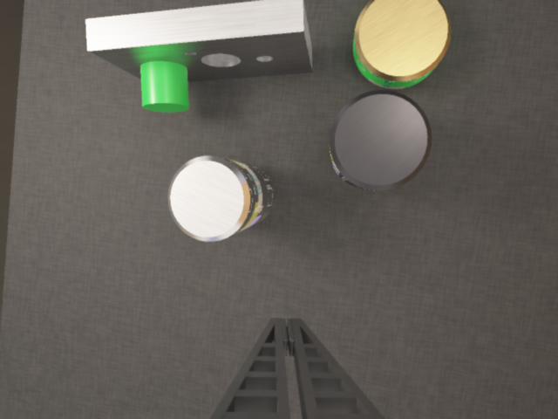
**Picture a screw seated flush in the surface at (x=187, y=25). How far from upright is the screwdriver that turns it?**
0°

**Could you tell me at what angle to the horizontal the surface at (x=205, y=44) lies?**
88°

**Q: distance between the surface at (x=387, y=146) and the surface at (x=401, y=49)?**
12.2 cm

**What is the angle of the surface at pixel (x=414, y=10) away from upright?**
90°

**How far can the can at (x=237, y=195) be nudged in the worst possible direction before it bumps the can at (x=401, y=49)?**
13.8 cm

